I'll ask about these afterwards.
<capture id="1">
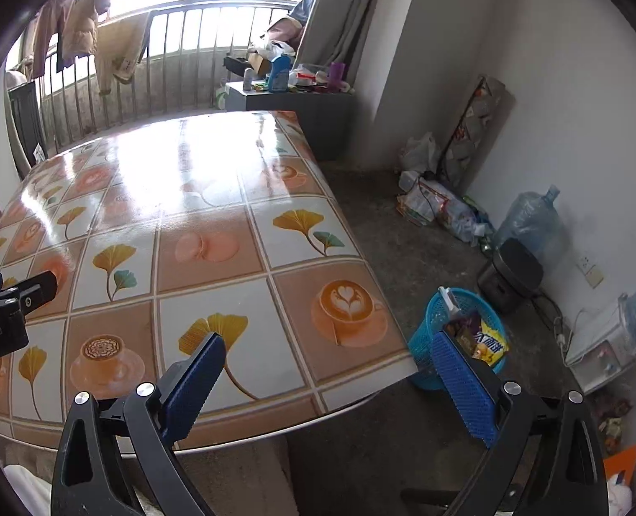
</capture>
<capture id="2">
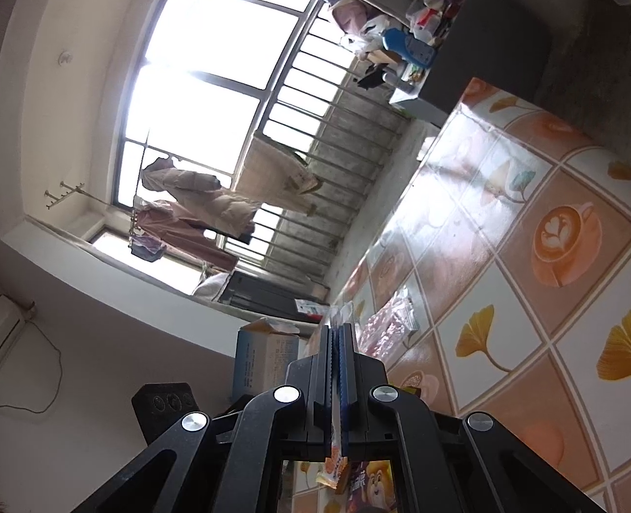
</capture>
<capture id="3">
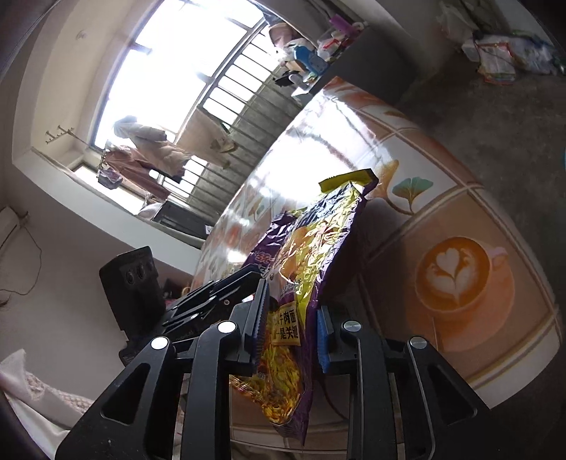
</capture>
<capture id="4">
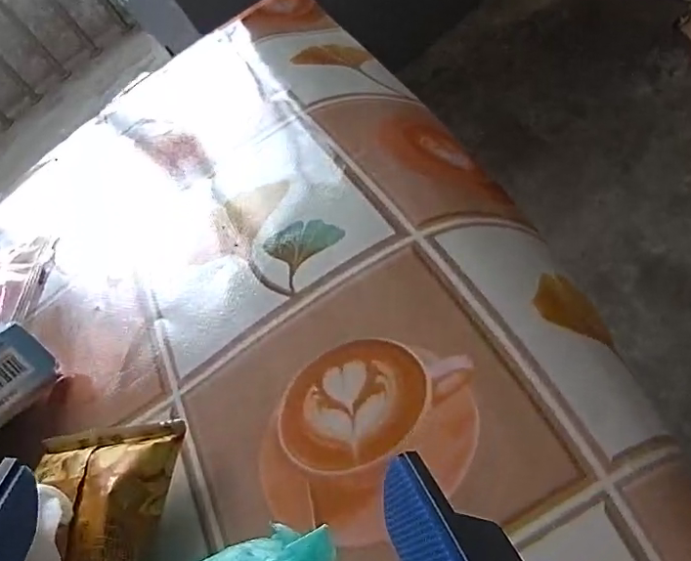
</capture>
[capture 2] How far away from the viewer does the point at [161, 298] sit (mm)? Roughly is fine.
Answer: 1503
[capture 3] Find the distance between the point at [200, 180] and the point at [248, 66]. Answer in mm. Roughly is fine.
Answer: 1460
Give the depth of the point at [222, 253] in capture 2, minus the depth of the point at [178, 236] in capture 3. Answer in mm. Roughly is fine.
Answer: 516
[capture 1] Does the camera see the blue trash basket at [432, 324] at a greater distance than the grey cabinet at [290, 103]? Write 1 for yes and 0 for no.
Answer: 0
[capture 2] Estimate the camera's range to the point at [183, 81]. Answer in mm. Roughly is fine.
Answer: 2103
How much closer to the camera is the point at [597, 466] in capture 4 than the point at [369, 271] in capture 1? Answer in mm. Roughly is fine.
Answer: 106
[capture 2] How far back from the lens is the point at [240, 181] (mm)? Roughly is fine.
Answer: 2321
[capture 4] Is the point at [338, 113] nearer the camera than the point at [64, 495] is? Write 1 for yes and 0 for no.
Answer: 0
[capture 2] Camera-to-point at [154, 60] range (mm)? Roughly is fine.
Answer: 1986
